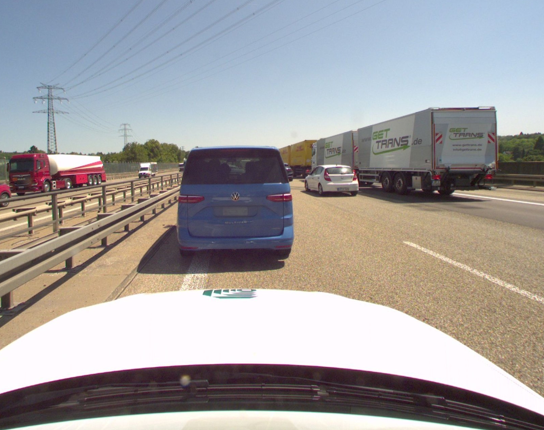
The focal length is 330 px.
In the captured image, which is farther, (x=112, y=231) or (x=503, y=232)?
(x=503, y=232)

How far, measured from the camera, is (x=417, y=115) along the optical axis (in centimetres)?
1433

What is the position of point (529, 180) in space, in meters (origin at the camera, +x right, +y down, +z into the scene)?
(14.27, -2.11, 20.71)

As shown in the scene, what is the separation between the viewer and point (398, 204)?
12.9 m

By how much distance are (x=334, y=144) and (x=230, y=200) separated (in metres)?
21.5

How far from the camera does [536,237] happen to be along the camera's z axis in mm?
7458

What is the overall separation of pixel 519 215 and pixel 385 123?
27.4 ft

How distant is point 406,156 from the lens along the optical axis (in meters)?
15.6

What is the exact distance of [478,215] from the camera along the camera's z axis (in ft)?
33.7

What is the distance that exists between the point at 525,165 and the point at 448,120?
10412mm

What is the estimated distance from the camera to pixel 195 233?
16.6ft

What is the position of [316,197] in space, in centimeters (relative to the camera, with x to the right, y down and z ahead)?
(187, -80, 1522)

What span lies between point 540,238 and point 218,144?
6590mm

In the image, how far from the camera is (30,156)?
24275 mm

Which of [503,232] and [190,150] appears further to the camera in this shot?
[503,232]

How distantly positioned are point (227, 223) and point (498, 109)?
13.6m

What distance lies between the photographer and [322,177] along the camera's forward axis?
52.5ft

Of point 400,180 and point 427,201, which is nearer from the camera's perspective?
point 427,201

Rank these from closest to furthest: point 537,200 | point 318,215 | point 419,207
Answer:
point 318,215 → point 419,207 → point 537,200

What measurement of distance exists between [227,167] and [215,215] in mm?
900

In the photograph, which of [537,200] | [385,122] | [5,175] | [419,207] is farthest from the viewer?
[5,175]

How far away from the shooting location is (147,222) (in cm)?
820

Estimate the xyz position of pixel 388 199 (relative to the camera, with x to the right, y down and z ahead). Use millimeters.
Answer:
(4693, -715, 14502)
